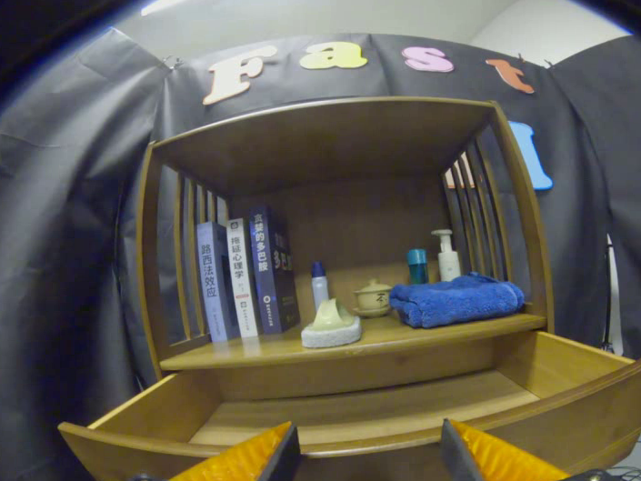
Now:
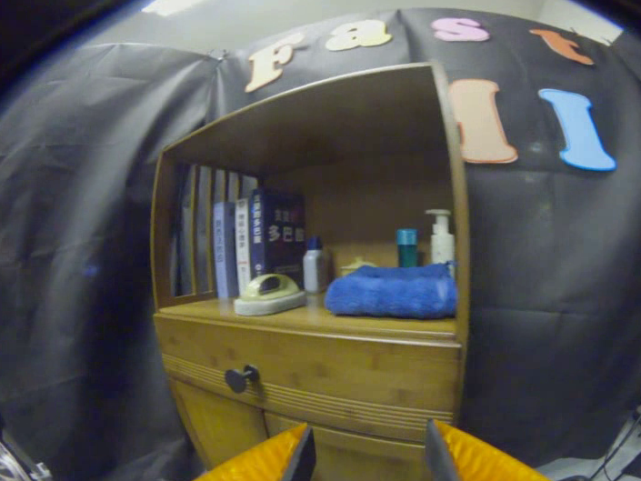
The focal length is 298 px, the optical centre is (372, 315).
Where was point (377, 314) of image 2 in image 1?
[468, 319]
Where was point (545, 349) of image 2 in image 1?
hidden
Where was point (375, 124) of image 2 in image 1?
[391, 147]
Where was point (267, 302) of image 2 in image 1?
[352, 327]
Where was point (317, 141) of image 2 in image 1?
[322, 160]
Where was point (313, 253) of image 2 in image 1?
[319, 280]
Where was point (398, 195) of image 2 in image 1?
[388, 218]
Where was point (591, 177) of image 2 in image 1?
[535, 195]
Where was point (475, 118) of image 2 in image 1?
hidden
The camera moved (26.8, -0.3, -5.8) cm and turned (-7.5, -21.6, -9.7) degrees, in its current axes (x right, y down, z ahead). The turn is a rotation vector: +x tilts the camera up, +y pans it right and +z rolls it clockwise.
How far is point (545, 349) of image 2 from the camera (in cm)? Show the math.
In image 1: hidden, so can't triangulate
Depth by eye ≈ 65.9 cm
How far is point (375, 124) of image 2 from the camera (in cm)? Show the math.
In image 1: (391, 147)
Lens distortion: too large to triangulate
Depth by eye ≈ 44.2 cm
